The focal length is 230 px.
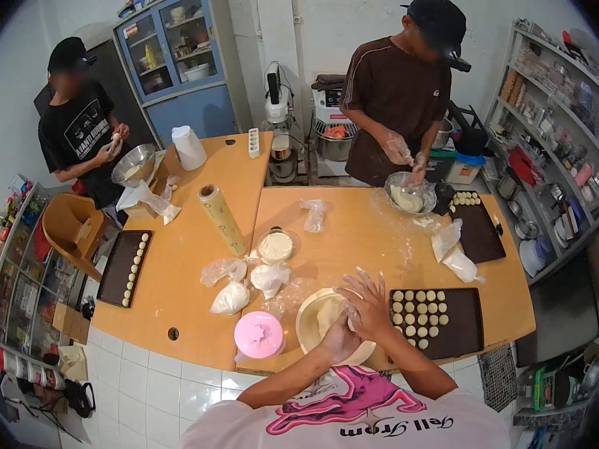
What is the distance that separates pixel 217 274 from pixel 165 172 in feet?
2.27

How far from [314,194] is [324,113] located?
2.969 ft

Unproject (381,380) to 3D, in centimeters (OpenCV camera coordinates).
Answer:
(14.8, 27.9, 32.3)

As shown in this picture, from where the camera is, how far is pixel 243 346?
48.4 cm

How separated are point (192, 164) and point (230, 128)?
88.5cm

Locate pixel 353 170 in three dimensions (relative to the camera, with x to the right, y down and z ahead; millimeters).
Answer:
(234, -237, 964)

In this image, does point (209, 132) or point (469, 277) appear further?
point (209, 132)

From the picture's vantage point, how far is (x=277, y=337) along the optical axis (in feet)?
1.63

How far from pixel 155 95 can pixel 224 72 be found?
0.66 m

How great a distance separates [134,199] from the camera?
31.46 inches

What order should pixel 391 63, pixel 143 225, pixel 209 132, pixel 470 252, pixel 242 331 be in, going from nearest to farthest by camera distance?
pixel 242 331 → pixel 391 63 → pixel 470 252 → pixel 143 225 → pixel 209 132

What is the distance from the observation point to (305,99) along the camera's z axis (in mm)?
1856

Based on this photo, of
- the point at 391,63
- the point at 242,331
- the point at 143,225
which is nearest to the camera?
the point at 242,331

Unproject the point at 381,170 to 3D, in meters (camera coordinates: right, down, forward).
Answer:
(0.338, -0.221, 0.889)

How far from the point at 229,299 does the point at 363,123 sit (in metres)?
0.77

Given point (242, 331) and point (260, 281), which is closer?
point (242, 331)

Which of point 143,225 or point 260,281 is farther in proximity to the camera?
point 143,225

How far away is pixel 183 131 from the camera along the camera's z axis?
3.164ft

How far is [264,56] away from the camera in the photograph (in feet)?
4.83

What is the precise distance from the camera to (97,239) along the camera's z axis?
55.17 inches

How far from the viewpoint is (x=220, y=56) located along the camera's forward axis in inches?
49.25

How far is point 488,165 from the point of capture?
5.186ft

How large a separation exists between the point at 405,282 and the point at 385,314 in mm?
350
